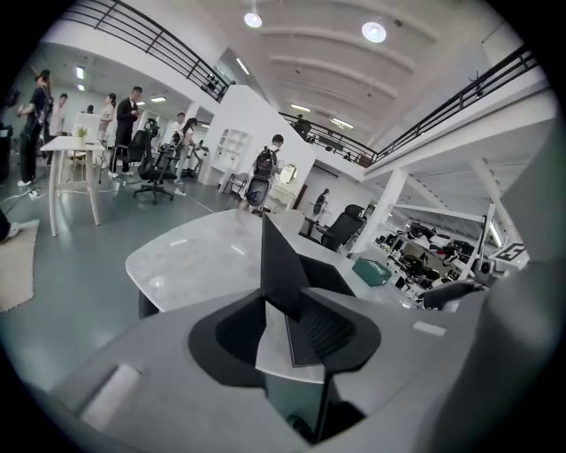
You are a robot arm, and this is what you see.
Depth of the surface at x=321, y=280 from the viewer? Around 0.33 m.
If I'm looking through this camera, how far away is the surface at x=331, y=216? Around 5.86 m.
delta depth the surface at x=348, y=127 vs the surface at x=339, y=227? Around 5.09 m.
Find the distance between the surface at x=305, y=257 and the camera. Around 0.33 m.
